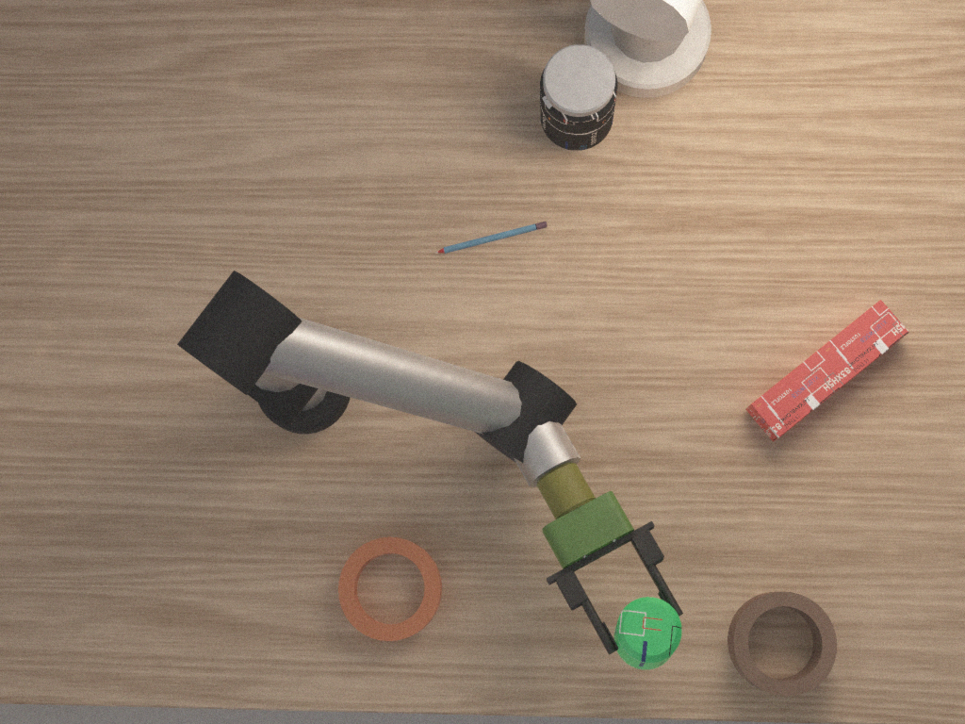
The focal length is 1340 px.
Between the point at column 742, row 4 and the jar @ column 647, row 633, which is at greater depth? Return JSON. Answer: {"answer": "point at column 742, row 4"}
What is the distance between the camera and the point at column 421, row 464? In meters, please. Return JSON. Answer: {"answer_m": 1.49}
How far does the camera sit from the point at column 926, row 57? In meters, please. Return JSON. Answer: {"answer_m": 1.54}
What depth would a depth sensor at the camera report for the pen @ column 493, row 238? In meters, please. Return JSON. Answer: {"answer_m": 1.52}
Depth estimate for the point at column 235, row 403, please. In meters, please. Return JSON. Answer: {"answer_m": 1.51}
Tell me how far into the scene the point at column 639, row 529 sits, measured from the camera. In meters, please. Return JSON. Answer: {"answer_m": 1.36}
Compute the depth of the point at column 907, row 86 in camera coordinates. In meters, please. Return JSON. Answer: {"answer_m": 1.54}
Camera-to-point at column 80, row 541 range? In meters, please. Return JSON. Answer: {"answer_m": 1.49}
